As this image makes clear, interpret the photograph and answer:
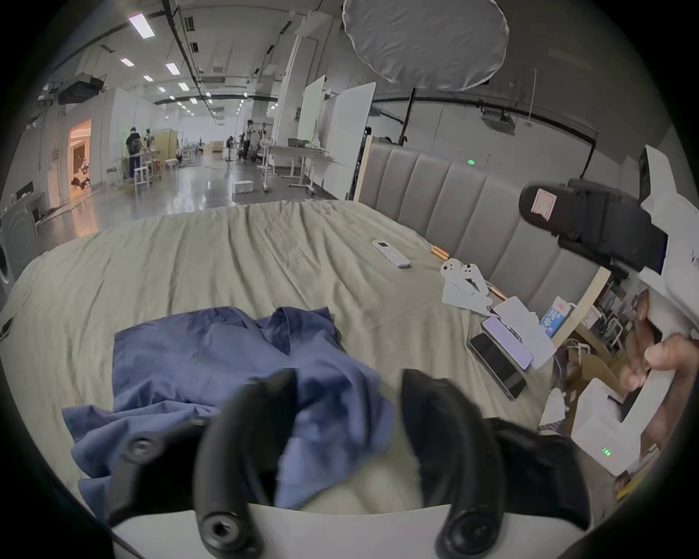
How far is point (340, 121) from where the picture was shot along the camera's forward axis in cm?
257.9

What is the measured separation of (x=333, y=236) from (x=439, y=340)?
0.44 metres

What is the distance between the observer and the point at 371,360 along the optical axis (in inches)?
11.97

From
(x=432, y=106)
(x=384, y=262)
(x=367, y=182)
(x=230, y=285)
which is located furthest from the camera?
(x=432, y=106)

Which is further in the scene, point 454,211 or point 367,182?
point 367,182

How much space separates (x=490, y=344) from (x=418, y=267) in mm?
309

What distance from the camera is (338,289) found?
1.415 feet

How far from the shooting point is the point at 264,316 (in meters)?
0.33

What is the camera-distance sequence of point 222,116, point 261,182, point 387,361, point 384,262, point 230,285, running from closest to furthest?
point 387,361
point 230,285
point 384,262
point 261,182
point 222,116

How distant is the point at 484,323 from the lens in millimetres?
435

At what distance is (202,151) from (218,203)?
177.24 inches

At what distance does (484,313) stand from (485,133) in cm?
707.3

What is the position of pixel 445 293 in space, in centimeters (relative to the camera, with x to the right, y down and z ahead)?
(25.3, 3.6, 51.2)

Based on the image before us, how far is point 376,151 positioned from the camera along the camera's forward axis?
0.92 meters

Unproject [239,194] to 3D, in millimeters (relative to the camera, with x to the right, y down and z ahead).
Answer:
(-1622, -1264, 2598)

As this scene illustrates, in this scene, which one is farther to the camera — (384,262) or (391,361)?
(384,262)

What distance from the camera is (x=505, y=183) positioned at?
505 millimetres

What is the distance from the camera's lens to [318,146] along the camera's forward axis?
306.9 centimetres

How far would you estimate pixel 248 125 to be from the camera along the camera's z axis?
467.5cm

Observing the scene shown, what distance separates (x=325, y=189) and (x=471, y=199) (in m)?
3.03

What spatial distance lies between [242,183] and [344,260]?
287.4 centimetres

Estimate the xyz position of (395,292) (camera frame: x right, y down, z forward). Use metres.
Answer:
(0.104, 0.029, 0.468)

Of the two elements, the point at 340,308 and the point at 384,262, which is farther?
the point at 384,262
